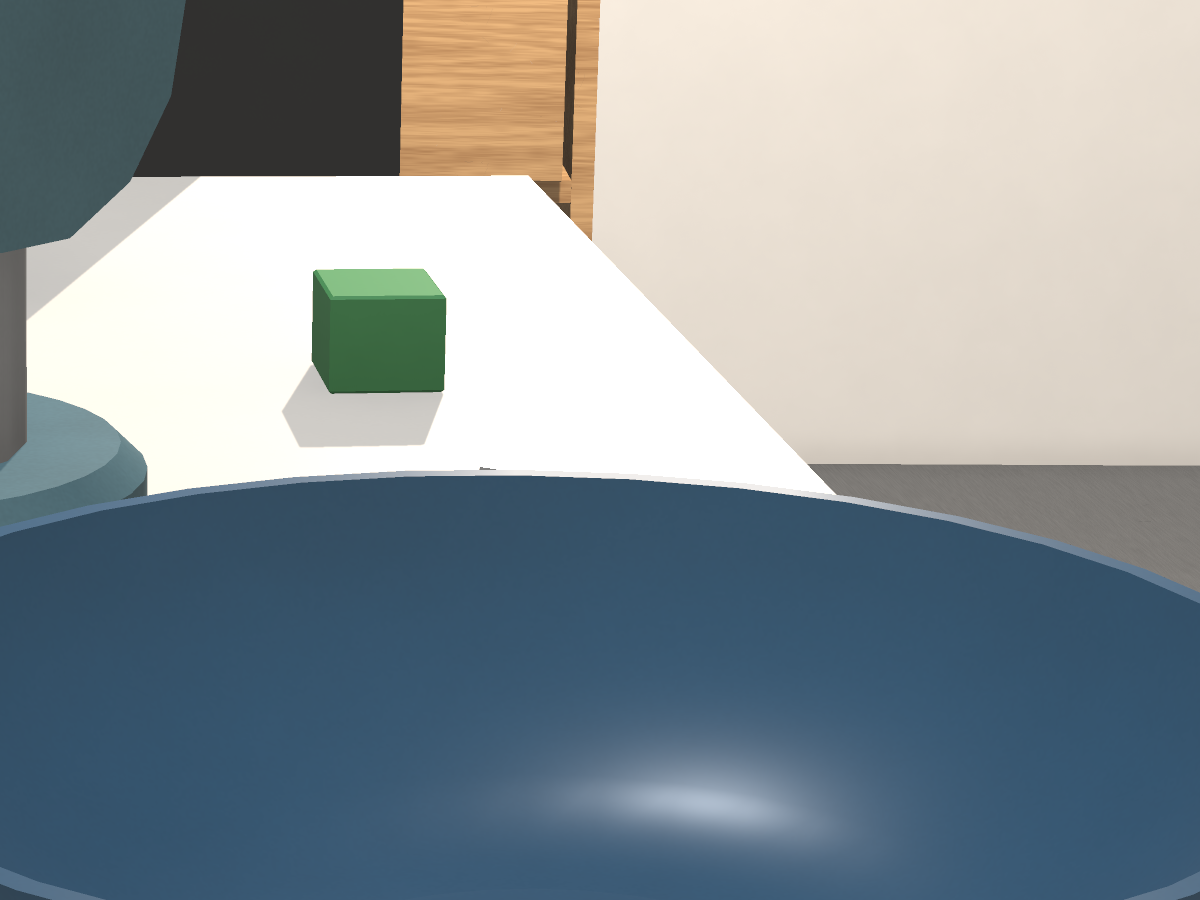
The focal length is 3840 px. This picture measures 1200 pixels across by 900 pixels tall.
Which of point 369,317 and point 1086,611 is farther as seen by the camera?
point 369,317

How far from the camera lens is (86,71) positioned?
54.7 cm

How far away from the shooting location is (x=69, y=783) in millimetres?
481

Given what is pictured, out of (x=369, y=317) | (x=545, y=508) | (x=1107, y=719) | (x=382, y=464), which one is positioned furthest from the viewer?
(x=369, y=317)

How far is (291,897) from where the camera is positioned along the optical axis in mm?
482

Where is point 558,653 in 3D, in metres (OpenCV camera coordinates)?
(-0.006, 0.028, 0.522)

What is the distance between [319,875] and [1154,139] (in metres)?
3.463

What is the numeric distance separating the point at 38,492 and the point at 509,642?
7.5cm

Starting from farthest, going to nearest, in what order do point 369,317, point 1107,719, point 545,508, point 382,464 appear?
point 369,317 > point 382,464 > point 545,508 > point 1107,719

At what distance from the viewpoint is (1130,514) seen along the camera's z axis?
12.408 feet

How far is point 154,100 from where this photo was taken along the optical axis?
562mm

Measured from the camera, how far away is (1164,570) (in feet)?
11.794

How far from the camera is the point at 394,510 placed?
524 millimetres

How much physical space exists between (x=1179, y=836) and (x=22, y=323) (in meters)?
0.200

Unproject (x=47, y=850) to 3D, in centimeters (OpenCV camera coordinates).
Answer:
(-6.7, 4.9, 46.9)

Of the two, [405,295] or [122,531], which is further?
[405,295]

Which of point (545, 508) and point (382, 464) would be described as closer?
point (545, 508)

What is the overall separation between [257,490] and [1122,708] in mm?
120

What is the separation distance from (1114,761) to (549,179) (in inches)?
89.23

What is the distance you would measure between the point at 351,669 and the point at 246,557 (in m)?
0.021

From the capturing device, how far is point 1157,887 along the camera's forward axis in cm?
45.5

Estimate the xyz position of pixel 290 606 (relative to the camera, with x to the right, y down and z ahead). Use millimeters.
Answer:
(-42, 21, 516)

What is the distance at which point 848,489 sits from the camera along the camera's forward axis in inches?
151.03
